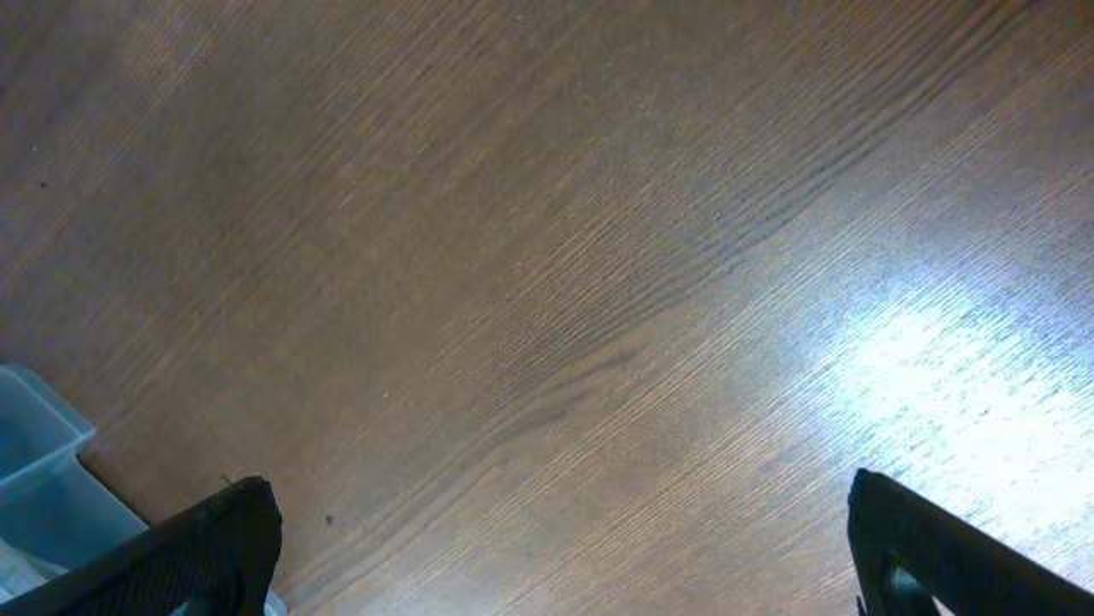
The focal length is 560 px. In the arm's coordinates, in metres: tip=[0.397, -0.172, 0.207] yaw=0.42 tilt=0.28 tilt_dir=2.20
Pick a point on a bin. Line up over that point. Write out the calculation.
Bin: at (35, 462)
Going straight down, the gripper lands at: (566, 307)
Offset right in the picture ~ -0.316 m
Offset up in the picture ~ -0.097 m
Picture right, in the arm's axes = (cos(yaw), sin(yaw)) = (cos(0.42), sin(0.42)) = (0.913, 0.408)
Picture up, in the arm's axes = (-sin(yaw), cos(yaw)) = (-0.408, 0.913)
Move = offset right * picture right + offset up * picture up = -0.316 * (0.913, 0.408) + (-0.097) * (-0.408, 0.913) = (-0.249, -0.217) m
Goal = tip + move = (0.397, -0.172) + (-0.249, -0.217) = (0.148, -0.389) m
Distance to move = sqrt((-0.249)**2 + (-0.217)**2) = 0.330 m
Already lined up (within 0.02 m)? 0.330 >= 0.02, so no
